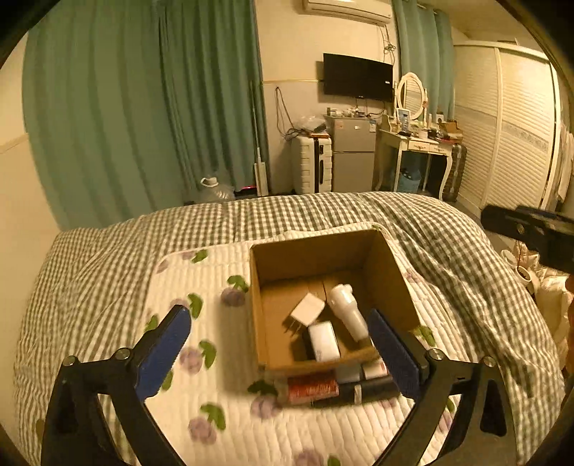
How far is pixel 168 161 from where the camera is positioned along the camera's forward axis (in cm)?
176.5

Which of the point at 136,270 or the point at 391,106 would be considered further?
the point at 391,106

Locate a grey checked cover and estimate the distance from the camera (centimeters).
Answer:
(323, 211), 57.2 centimeters

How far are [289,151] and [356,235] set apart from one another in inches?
76.81

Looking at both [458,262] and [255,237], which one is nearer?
[458,262]

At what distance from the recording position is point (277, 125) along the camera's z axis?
1909mm

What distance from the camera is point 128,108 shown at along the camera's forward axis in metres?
1.023

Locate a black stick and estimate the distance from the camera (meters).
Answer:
(373, 390), 0.244 meters

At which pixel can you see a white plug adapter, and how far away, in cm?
[307, 309], 35.6 cm

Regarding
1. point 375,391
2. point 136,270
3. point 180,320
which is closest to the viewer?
point 180,320

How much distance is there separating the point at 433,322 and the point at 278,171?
6.971ft

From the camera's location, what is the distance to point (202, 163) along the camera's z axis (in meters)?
2.084

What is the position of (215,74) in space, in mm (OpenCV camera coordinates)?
(-591, -1616, 1556)

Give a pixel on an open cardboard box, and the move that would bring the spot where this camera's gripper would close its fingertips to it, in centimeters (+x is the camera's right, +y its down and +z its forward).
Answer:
(387, 279), offset (17.9, 2.2, 19.8)

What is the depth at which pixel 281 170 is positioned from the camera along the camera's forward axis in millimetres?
2205

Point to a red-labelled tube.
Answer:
(312, 389)

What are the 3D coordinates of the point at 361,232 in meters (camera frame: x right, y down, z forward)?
(0.138, -0.021, 0.351)

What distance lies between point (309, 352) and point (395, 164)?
2.159 metres

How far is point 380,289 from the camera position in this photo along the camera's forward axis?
35.2 centimetres

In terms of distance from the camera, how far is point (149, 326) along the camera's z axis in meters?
0.309

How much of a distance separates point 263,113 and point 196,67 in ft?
2.830

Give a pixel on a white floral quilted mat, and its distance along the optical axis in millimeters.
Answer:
(200, 279), 421 millimeters

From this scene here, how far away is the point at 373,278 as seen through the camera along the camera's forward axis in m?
0.380
